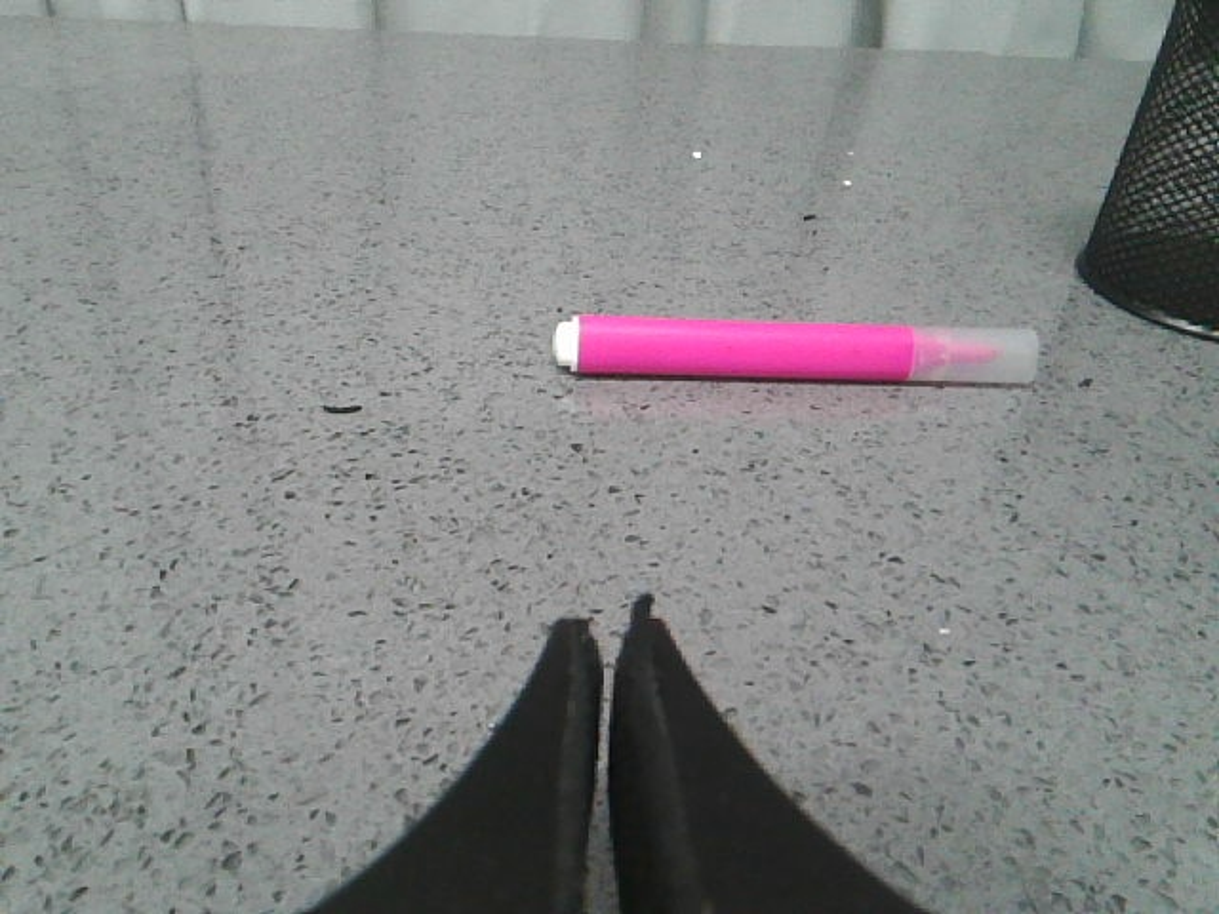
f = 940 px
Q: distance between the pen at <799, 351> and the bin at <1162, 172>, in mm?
145 mm

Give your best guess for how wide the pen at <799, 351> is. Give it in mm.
15 mm

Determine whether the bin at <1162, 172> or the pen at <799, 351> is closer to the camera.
the pen

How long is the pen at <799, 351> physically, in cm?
13.4 cm

